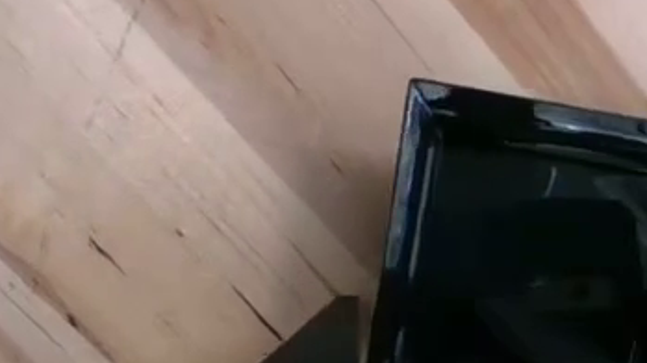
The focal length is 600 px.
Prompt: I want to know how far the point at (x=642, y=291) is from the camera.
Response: Roughly 10 cm.

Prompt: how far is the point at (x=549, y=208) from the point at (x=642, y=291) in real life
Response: Roughly 2 cm.

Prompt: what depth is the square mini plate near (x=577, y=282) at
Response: Roughly 10 cm.

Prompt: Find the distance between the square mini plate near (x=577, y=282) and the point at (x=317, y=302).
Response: Roughly 5 cm.

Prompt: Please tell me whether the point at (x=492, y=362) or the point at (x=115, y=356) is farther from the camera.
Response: The point at (x=115, y=356).

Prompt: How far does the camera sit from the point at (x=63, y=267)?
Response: Roughly 11 cm.

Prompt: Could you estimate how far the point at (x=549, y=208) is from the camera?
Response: Roughly 10 cm.

